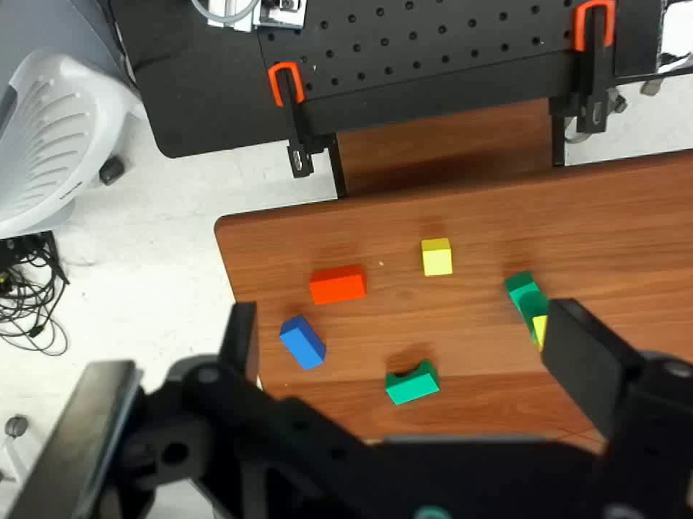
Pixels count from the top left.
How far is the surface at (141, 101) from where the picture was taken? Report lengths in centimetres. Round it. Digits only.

60

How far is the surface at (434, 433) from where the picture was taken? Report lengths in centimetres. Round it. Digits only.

74

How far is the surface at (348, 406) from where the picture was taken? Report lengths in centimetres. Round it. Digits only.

73

